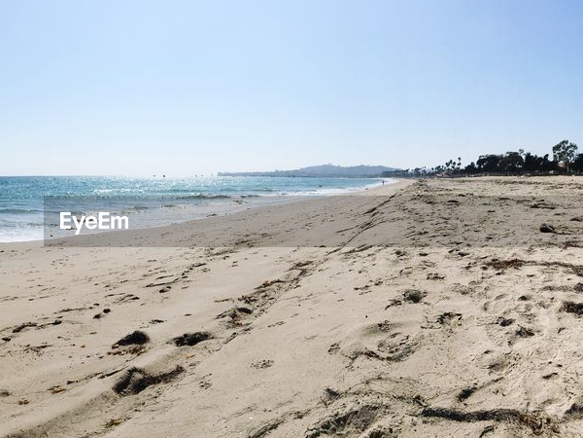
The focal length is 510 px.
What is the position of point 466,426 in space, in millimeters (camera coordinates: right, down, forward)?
(824, 998, 2551)

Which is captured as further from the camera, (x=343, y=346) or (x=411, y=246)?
(x=411, y=246)

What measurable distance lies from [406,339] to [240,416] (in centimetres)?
141

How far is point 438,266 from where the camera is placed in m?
5.89

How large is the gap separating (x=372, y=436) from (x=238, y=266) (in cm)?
541

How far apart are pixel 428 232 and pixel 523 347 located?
16.6 feet

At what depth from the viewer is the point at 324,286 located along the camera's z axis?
5578 millimetres

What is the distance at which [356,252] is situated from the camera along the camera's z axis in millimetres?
7405

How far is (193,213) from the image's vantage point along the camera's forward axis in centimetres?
2346

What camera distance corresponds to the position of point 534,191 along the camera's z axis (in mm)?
23094

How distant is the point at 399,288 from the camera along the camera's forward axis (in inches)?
196

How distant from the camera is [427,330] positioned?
3.82 m

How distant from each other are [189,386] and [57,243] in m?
10.3

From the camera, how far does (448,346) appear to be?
138 inches

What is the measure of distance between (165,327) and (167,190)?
6638 cm

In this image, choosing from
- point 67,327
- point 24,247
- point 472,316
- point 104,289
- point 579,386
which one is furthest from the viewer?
point 24,247

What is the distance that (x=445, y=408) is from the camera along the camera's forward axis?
2718 mm

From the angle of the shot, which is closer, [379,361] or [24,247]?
[379,361]

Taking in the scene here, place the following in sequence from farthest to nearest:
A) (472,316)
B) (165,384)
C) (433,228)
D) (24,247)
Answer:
(24,247) → (433,228) → (472,316) → (165,384)

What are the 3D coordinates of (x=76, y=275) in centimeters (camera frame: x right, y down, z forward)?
(-346, 91, 772)

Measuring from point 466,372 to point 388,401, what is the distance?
0.60m

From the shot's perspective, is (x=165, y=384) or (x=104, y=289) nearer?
(x=165, y=384)

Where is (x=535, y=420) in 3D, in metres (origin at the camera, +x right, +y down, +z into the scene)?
(1.14, 0.96, 2.56)
